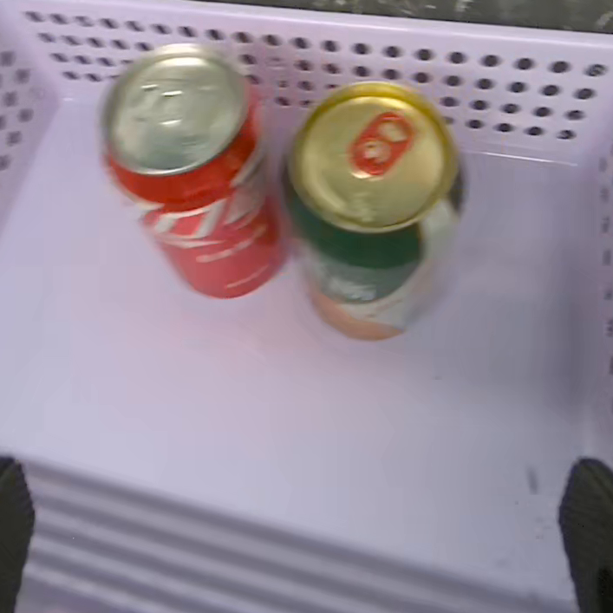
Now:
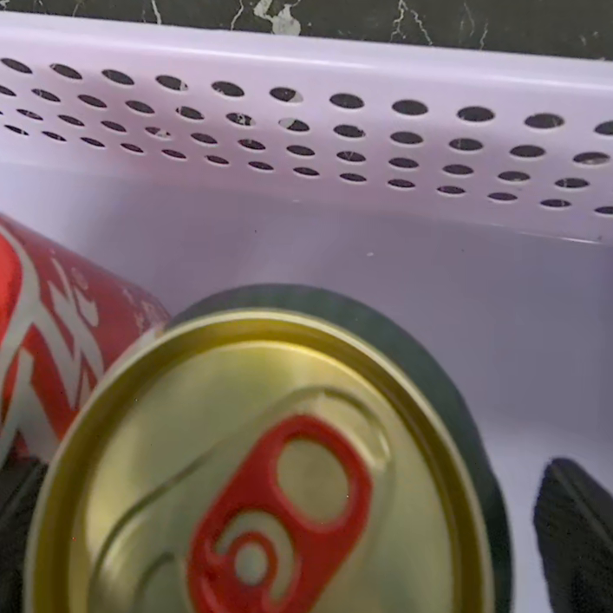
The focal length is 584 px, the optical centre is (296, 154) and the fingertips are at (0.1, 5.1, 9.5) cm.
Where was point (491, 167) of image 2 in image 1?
[467, 98]
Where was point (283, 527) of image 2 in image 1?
[383, 142]
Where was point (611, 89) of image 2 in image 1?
[520, 39]
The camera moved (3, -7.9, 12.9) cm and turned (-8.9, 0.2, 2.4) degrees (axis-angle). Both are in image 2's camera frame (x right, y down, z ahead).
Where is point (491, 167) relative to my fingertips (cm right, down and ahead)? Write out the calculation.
Match in image 1: (467, 98)
Lens distortion: small
Without the rotation = (467, 98) rotated by (8.9, -0.2, -2.4) degrees = (465, -3)
Parallax in y = -3 - 167 = -170 px
Pixels from centre = -3 - 154 = -157 px
Depth = (focal length * move down - pixels from centre * move ahead) / parallax = (584 * (-7.9) - (-157) * 12.9) / (-170) = (-4613.6 - (-2025.3)) / (-170) = -2588.3 / (-170) = 15.2 cm
Right of the camera = (x - centre x) * depth / focal length = (491 - 296) * 15.2 / 584 = 5.1 cm
Down from the camera = (y - centre y) * depth / focal length = (167 - 154) * 15.2 / 584 = 0.3 cm
From the fingertips = (right, down, depth) - fingertips = (5.1, 0.3, 15.2) - (0.1, 5.1, 9.5) = (5.0, -4.8, 5.7) cm
Between the fingers? no
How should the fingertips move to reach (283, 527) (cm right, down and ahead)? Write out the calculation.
Match in image 1: (383, 142)
Lens distortion: small
Without the rotation = (383, 142) rotated by (8.9, -0.2, -2.4) degrees = (380, 47)
Parallax in y = 47 - 527 = -480 px
Pixels from centre = 47 - 154 = -107 px
Depth = (focal length * move down - pixels from centre * move ahead) / parallax = (584 * (-7.9) - (-107) * 12.9) / (-480) = (-4613.6 - (-1380.3)) / (-480) = -3233.3 / (-480) = 6.7 cm
Right of the camera: about -0.1 cm
Down from the camera: about 4.0 cm
From the fingertips = (right, down, depth) - fingertips = (-0.1, 4.0, 6.7) - (0.1, 5.1, 9.5) = (-0.2, -1.1, -2.8) cm
Between the fingers? no
